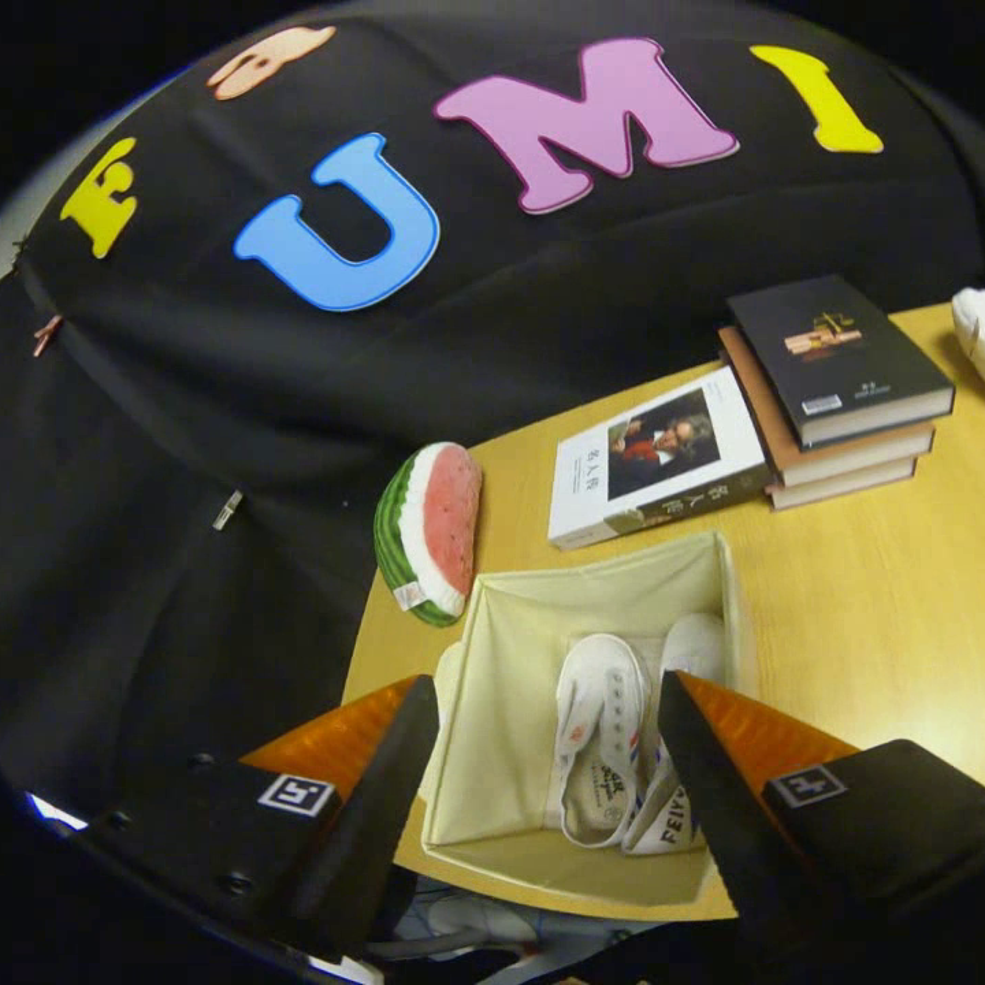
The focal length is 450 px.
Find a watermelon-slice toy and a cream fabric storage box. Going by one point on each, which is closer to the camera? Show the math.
Watermelon-slice toy: at (428, 531), depth ≈ 55.3 cm
Cream fabric storage box: at (510, 657), depth ≈ 35.9 cm
Compare the depths: 35.9 < 55.3
Answer: cream fabric storage box
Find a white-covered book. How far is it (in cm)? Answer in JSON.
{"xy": [654, 458], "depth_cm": 48.0}
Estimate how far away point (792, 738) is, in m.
0.093
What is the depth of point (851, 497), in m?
0.387
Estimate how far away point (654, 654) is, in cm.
39.5
